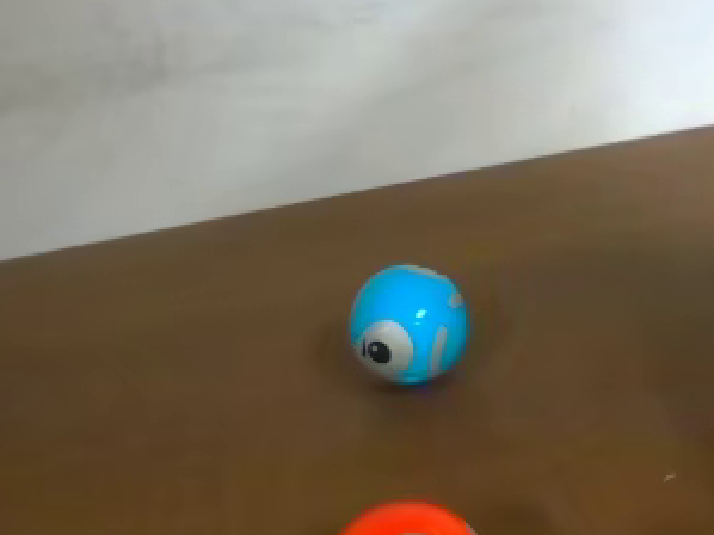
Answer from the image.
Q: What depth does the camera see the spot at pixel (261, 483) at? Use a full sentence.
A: In this image, the depth of the spot at pixel (261, 483) is roughly 35.3cm.
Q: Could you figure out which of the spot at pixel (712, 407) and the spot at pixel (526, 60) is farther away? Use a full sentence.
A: Ranking the spot at pixel (712, 407) and the spot at pixel (526, 60) by depth, the farther comes out as the spot at pixel (526, 60).
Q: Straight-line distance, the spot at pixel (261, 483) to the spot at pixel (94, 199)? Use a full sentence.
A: The direct distance between the spot at pixel (261, 483) and the spot at pixel (94, 199) works out to 35.9cm.
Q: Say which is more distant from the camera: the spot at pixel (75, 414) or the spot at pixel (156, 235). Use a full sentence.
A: For the spot at pixel (75, 414) versus the spot at pixel (156, 235), the deeper object is the spot at pixel (156, 235).
